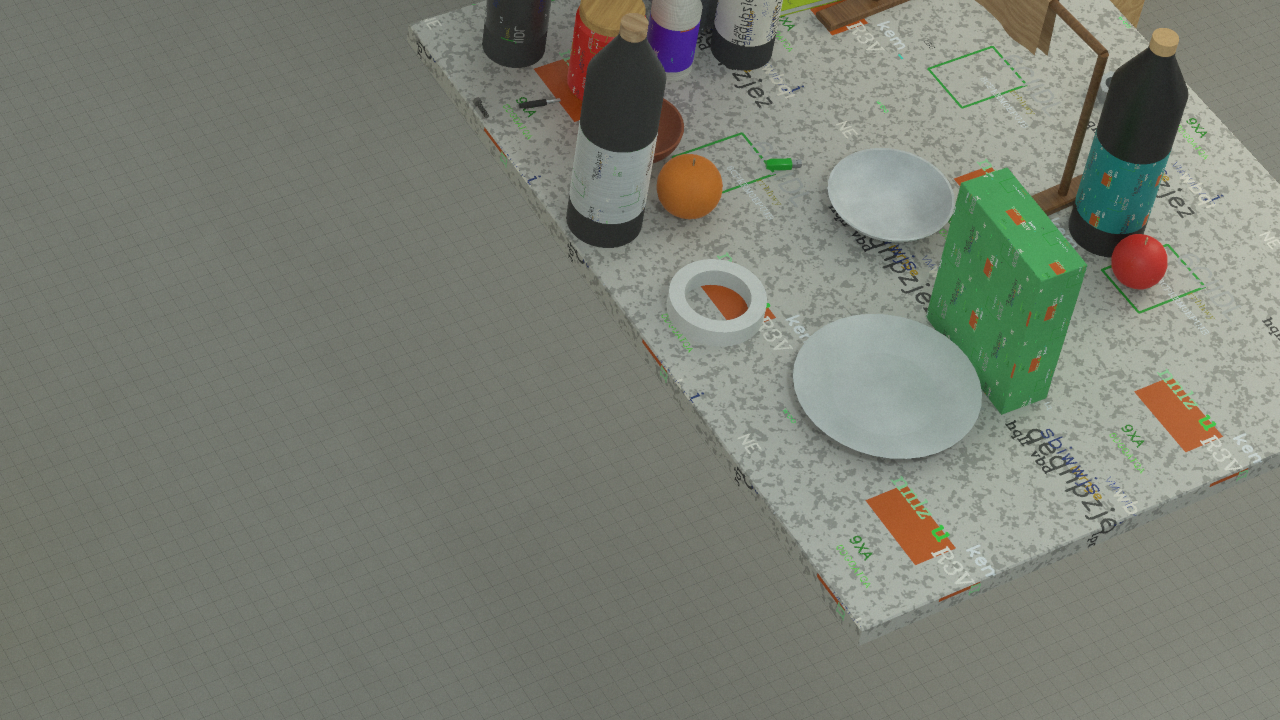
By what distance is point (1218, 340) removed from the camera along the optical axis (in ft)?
12.864

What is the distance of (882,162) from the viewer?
4023mm

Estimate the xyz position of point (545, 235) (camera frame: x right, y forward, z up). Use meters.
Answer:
(-0.140, 5.058, 0.184)

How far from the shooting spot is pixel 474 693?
177.09 inches

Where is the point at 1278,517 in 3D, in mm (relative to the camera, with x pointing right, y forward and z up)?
(906, 4859, -223)

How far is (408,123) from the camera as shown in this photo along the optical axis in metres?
5.180

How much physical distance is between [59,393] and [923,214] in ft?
4.540

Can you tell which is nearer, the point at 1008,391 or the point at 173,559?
the point at 1008,391

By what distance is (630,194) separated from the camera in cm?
384.8

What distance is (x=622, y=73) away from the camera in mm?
3722

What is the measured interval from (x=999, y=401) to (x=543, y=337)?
4.096 ft

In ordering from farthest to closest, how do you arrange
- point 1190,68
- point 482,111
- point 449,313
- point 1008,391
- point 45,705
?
1. point 1190,68
2. point 449,313
3. point 45,705
4. point 482,111
5. point 1008,391

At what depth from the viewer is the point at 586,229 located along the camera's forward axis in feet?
12.771

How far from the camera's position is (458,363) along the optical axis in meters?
4.874

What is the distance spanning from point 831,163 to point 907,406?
381 millimetres

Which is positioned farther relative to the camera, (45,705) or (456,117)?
(456,117)

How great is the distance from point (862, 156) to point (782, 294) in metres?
0.228
